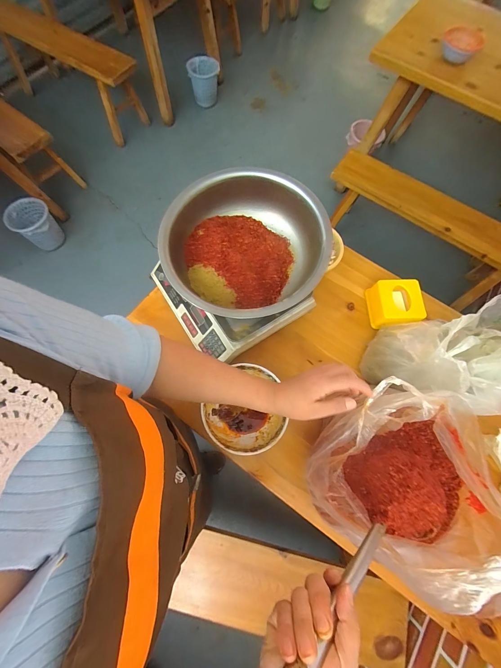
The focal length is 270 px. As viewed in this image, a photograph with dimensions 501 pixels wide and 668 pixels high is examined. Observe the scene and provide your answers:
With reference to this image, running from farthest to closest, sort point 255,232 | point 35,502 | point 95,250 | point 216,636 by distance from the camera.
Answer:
point 95,250 > point 216,636 > point 255,232 > point 35,502

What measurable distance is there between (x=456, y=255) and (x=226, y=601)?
1.945 meters

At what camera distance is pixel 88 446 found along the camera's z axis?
0.218 metres

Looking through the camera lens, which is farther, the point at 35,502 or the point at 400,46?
the point at 400,46

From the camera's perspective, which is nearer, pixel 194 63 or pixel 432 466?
pixel 432 466

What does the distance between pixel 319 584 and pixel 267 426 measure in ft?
1.232

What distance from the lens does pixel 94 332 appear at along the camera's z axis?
0.928ft

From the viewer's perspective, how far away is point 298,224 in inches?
25.59

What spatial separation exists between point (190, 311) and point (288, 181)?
0.377m

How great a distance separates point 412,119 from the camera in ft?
5.754

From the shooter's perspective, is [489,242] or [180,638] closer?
[180,638]

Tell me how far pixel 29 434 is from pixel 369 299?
772mm

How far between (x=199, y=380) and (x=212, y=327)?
0.276 metres

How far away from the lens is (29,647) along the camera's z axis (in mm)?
156

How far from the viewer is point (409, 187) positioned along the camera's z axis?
1232 mm

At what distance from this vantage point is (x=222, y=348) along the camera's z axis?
2.168 feet

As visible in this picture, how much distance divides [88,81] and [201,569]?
2359 millimetres

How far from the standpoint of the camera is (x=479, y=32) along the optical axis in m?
1.116

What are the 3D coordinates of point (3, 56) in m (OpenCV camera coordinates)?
(-1.391, -1.566, 1.542)

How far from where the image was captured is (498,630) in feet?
1.865

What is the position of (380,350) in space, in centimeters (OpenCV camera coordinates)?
(31.6, 4.1, 66.5)

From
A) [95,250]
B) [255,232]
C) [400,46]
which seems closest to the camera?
[255,232]

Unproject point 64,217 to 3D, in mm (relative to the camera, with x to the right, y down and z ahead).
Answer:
(-1087, -678, 1594)
